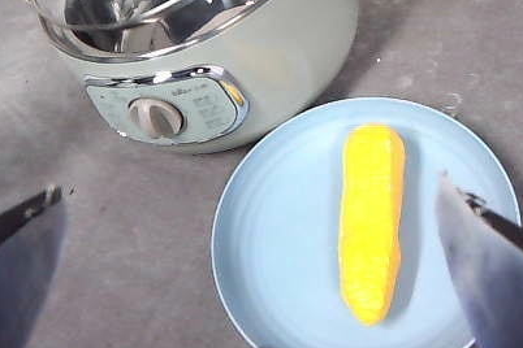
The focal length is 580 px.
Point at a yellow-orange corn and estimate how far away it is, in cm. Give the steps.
Pixel: (372, 221)
Endpoints: (366, 325), (375, 124)
Apparent size = √((375 − 366)² + (325 − 124)²) = 201 px
Real size ≈ 12.9 cm
Depth = focal length × real size / apparent size = 580 × 12.9 / 201 = 37.2 cm
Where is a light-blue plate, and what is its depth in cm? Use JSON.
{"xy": [271, 260], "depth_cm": 40.5}
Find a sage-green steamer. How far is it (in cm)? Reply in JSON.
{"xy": [258, 39], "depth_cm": 39.1}
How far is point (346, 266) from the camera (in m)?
0.354
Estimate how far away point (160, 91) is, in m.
0.396
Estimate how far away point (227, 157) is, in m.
0.480
